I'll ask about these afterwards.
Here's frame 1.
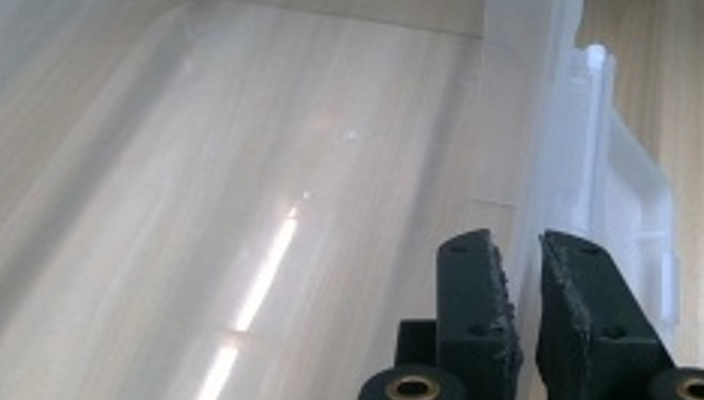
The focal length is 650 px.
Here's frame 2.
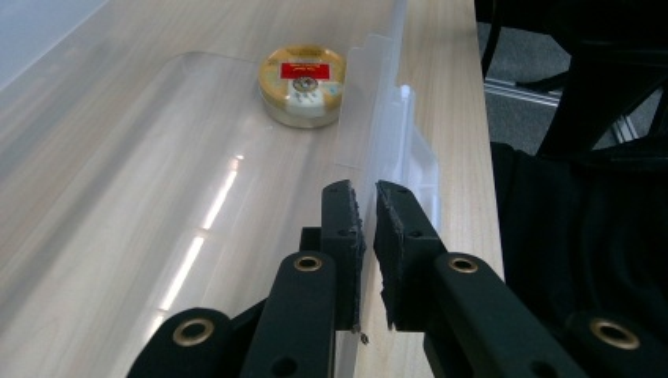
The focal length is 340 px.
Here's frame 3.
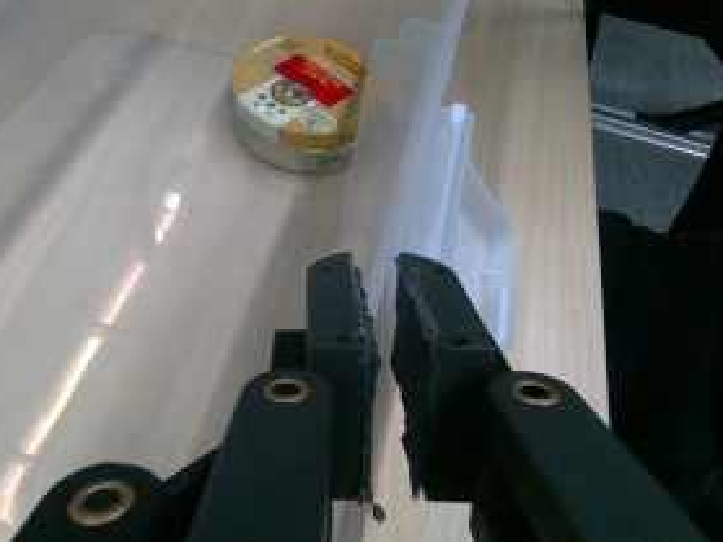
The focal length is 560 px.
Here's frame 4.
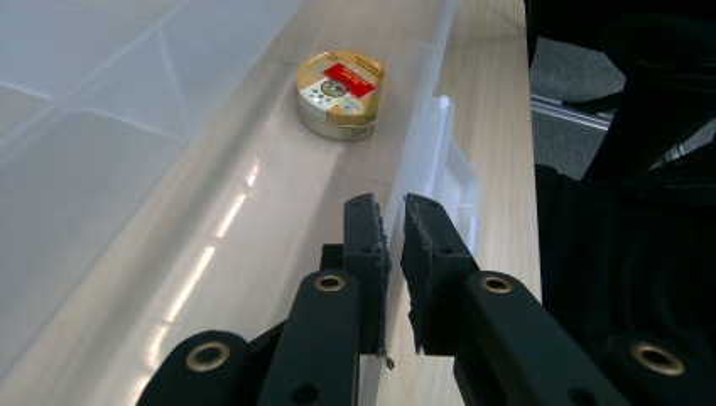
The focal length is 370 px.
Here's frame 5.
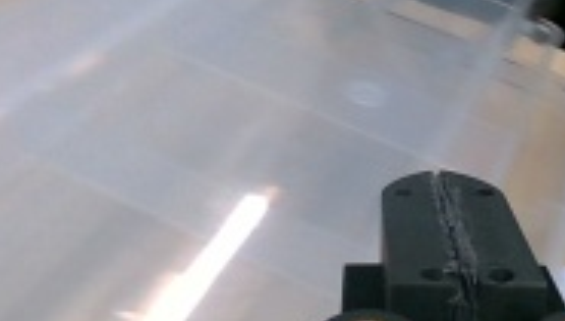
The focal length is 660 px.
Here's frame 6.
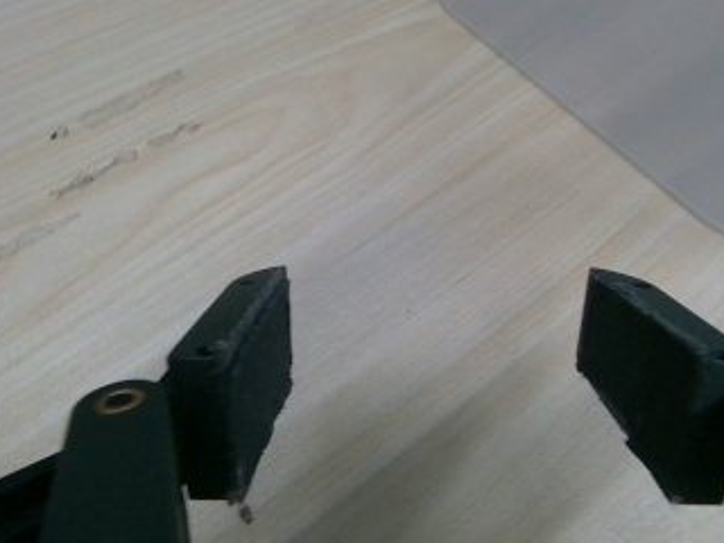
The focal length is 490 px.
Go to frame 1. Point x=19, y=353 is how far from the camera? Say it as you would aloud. twenty-two centimetres
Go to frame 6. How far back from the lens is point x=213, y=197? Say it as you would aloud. sixteen centimetres
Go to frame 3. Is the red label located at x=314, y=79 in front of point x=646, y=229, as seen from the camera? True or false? true
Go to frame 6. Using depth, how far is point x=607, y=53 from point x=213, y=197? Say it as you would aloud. sixteen centimetres
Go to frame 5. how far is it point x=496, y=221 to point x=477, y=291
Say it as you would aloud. two centimetres
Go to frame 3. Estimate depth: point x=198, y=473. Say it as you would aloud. seven centimetres
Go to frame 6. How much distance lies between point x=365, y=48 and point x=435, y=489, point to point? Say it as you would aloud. sixteen centimetres
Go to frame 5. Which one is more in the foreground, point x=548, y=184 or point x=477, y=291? point x=477, y=291
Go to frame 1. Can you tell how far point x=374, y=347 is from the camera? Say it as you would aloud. twenty-one centimetres
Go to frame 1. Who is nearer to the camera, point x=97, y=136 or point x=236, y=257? point x=236, y=257
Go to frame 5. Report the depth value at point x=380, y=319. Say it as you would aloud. seven centimetres
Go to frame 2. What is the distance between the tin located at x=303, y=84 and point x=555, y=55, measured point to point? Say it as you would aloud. one hundred fifty-eight centimetres
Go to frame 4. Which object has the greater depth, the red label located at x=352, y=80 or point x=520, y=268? the red label located at x=352, y=80
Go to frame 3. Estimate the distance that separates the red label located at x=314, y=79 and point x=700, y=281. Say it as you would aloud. twenty-six centimetres
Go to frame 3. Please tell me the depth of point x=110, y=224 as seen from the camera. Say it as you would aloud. twenty-two centimetres
